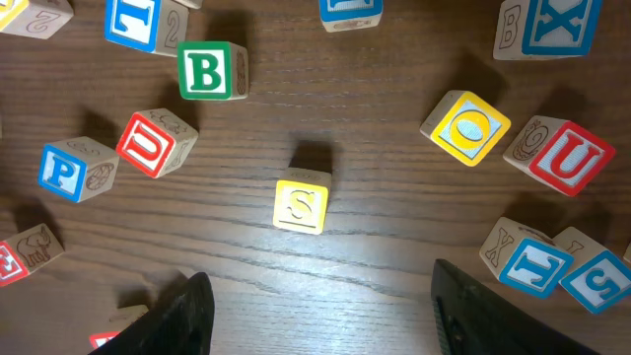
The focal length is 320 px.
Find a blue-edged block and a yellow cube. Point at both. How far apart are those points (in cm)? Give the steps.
Blue-edged block: pixel (62, 169), depth ~ 19.9 cm
Yellow cube: pixel (465, 126), depth ~ 16.2 cm
Gap in the image plane ~ 23.5 cm
Depth gap = 19.9 - 16.2 = 3.7 cm
Straight-line distance = sqrt(gap in the image plane**2 + depth gap**2) = sqrt(23.5**2 + 3.7**2) = 23.8 cm
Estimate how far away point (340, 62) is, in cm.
19.0
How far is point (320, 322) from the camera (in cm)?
24.1
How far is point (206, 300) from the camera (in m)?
0.091
